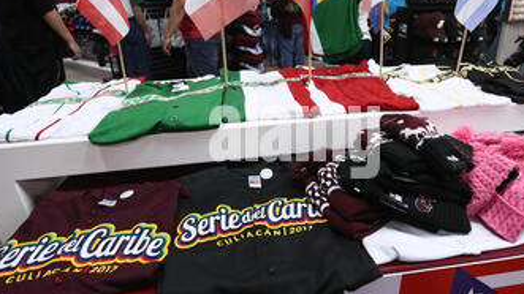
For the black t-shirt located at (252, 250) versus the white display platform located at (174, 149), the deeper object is the white display platform.
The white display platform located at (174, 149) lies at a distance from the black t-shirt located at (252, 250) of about 0.453 m.
